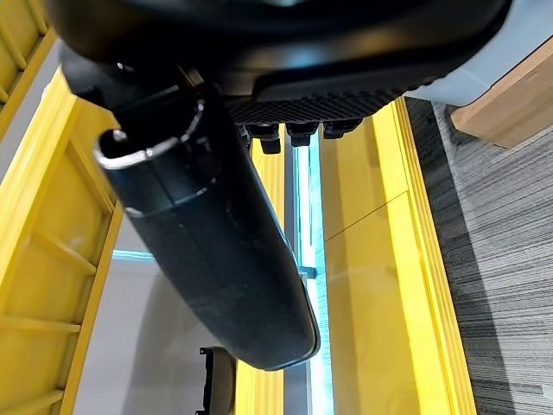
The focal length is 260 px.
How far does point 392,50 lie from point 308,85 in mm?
18

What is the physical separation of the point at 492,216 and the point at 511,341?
0.982 feet

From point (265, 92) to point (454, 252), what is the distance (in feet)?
2.898

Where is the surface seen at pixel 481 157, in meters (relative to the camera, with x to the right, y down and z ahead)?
(0.578, -0.162, 0.736)

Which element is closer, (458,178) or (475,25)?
(475,25)

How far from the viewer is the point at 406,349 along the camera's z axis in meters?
0.622

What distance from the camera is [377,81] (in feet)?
0.200

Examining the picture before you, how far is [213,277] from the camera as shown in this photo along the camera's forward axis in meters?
0.074

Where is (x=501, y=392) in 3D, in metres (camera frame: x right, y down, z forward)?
(0.516, 0.407, 0.588)

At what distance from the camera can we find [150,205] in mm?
63

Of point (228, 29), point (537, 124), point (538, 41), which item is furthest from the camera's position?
point (537, 124)

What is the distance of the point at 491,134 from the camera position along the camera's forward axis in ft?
1.977

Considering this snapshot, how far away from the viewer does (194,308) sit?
82mm

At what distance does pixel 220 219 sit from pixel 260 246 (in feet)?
0.051

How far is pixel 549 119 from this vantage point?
54.6 centimetres

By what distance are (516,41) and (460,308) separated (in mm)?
622

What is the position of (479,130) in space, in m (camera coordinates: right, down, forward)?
(0.465, -0.193, 0.597)

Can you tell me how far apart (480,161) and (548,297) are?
1.247 feet

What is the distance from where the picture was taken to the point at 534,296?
1.860 ft

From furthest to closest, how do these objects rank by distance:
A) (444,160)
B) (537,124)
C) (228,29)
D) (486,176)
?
(444,160) → (486,176) → (537,124) → (228,29)

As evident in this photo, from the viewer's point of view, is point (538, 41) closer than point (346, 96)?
No

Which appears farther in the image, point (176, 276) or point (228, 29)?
point (176, 276)

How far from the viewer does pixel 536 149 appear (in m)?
0.608
